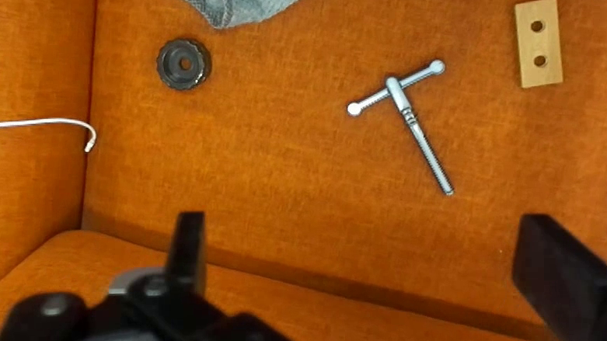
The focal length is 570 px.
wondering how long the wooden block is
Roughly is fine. 9 centimeters.
